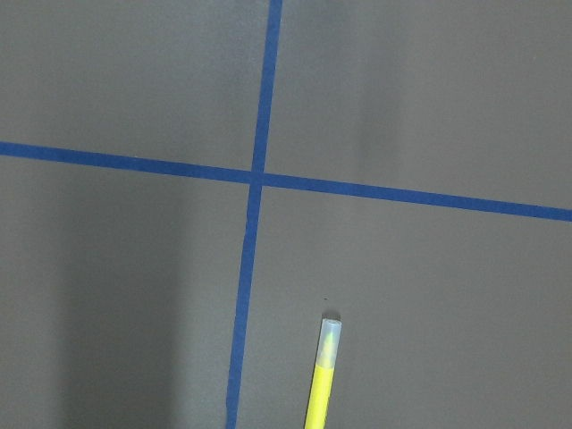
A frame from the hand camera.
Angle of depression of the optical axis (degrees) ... 84 degrees
